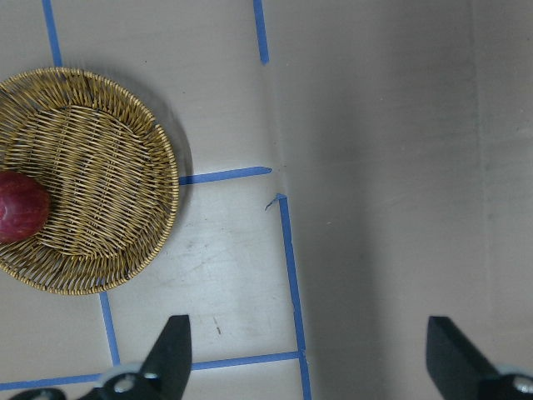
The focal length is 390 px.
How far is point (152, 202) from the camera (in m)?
0.458
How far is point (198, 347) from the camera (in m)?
0.484
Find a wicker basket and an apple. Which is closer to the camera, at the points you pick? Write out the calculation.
Wicker basket: at (77, 132), depth ~ 45.0 cm
Apple: at (25, 199), depth ~ 40.9 cm
Depths: 40.9 < 45.0
Answer: apple
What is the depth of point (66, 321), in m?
0.482
